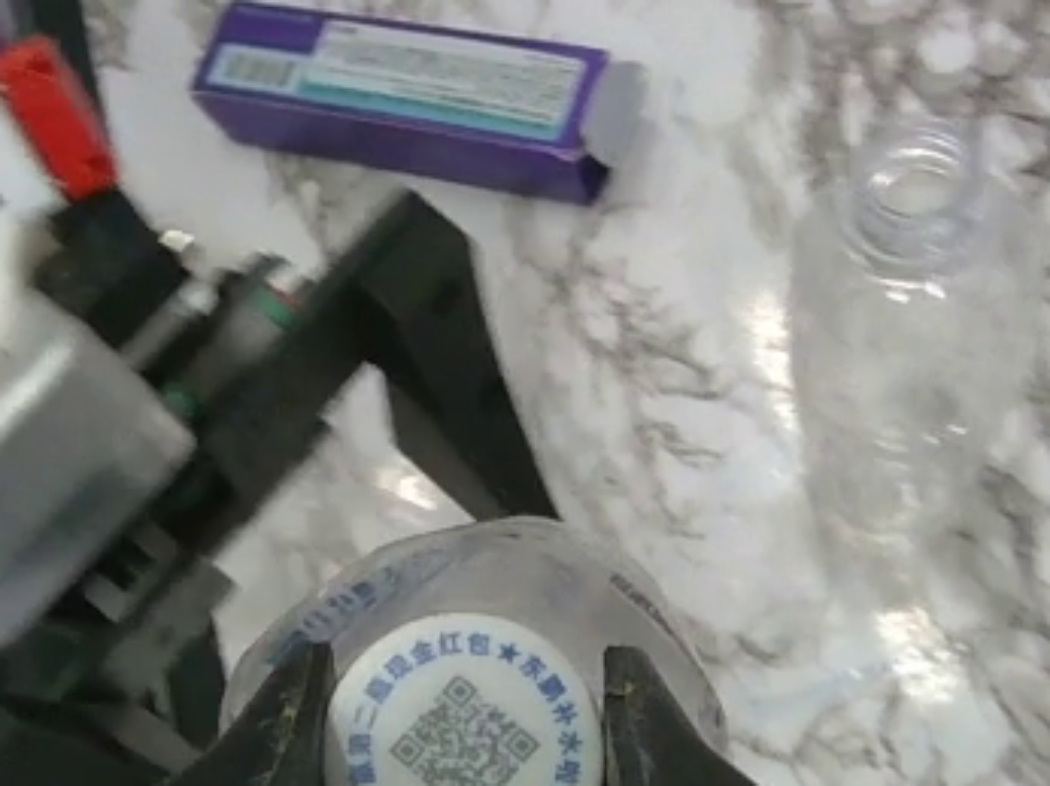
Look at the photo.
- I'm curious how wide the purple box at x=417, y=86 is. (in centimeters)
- 6.0 cm
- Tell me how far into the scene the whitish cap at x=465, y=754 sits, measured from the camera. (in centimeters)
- 10.6 cm
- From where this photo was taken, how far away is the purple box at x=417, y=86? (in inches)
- 19.1 in
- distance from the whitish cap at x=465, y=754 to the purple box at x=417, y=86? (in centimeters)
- 43.0 cm
